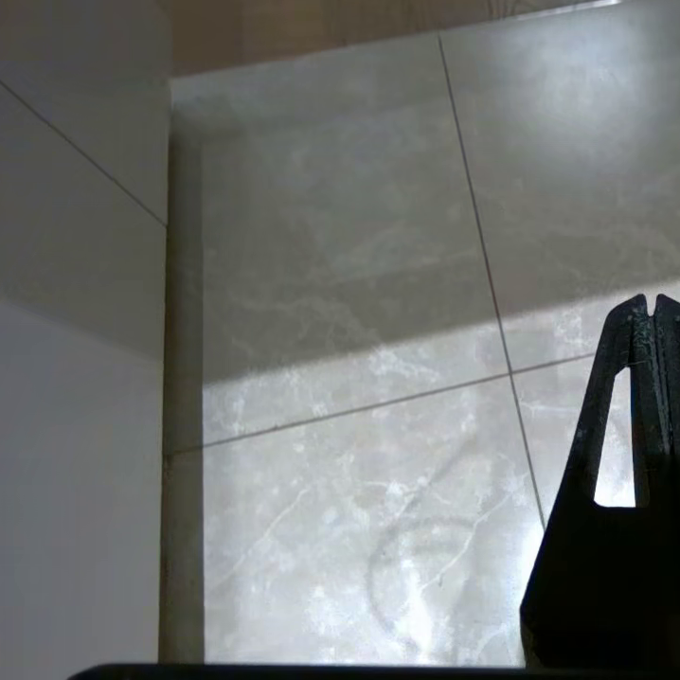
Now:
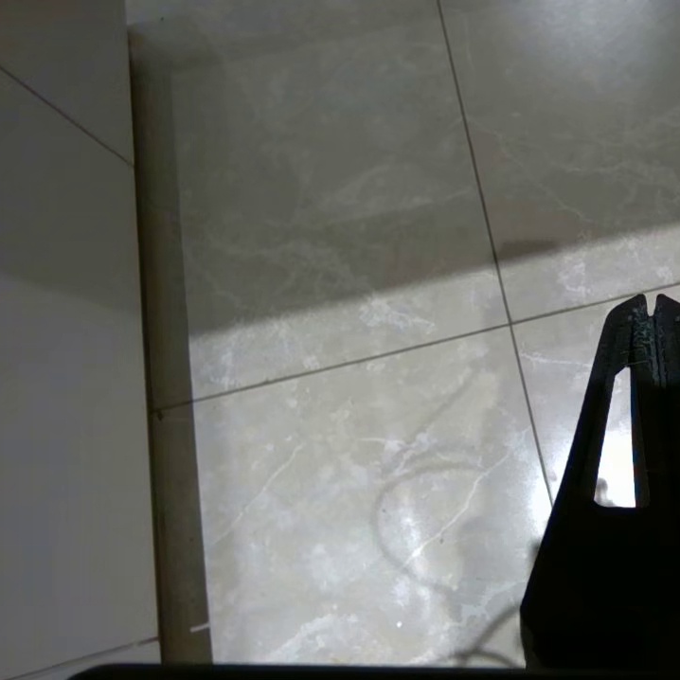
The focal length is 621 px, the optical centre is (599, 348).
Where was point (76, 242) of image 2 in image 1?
[111, 291]
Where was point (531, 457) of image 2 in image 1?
[529, 501]
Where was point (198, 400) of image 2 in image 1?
[208, 445]
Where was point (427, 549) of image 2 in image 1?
[426, 592]
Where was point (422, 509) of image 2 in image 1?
[422, 551]
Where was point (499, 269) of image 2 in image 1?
[501, 322]
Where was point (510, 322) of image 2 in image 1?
[511, 372]
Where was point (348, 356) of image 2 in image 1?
[354, 403]
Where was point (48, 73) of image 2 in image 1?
[101, 142]
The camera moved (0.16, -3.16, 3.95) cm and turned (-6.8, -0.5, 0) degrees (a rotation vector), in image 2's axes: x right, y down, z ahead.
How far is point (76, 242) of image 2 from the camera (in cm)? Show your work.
Same point in image 1: (111, 291)
Lens distortion: small
With the camera's turn undone = (111, 291) rotated by (6.8, 0.5, 0) degrees = (111, 216)
Disparity in x = 111 - 76 = 35 px
Pixels from centre = 111 - 599 = -488 px
Depth = (focal length * move right - pixels from centre * move ahead) / disparity = (621 * 0.16 - (-488) * 3.95) / 35 = (99.36 - (-1927.6)) / 35 = 2026.96 / 35 = 57.9 cm
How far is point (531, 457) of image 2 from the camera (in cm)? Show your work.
Same point in image 1: (529, 501)
Lens distortion: small
With the camera's turn undone = (529, 501) rotated by (6.8, 0.5, 0) degrees = (536, 425)
Disparity in y = 425 - 457 = -32 px
Pixels from centre = 425 - 348 = 77 px
Depth = (focal length * move down - pixels from centre * move ahead) / disparity = (621 * (-3.16) - 77 * 3.95) / (-32) = (-1962.36 - 304.15) / (-32) = -2266.51 / (-32) = 70.8 cm
